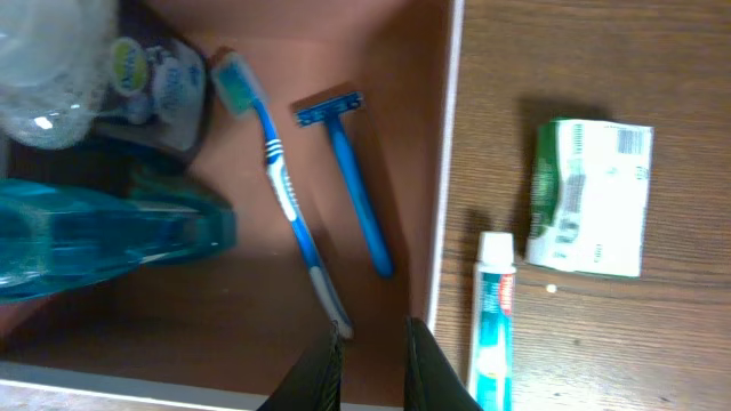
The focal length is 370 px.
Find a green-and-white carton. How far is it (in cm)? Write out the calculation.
Position in the image: (595, 153)
Opposite edges: (583, 271), (596, 121)
Span in the image = √((596 − 583)² + (271 − 121)²) = 151 px
Physical span ≈ 8.4 cm
Depth = focal length × physical span ÷ span in the image = 370 × 8.4 ÷ 151 = 20.6 cm
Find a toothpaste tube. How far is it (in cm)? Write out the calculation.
Position in the image: (491, 359)
Opposite edges: (473, 320), (511, 321)
Span in the image = √((511 − 473)² + (321 − 320)²) = 38 px
Physical span ≈ 2.1 cm
Depth = focal length × physical span ÷ span in the image = 370 × 2.1 ÷ 38 = 20.4 cm
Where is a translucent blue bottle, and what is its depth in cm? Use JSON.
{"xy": [80, 234], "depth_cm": 12.1}
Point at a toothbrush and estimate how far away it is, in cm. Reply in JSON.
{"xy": [234, 80], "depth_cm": 24.0}
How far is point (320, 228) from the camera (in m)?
0.240
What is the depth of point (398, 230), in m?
0.238
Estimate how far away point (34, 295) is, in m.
0.114
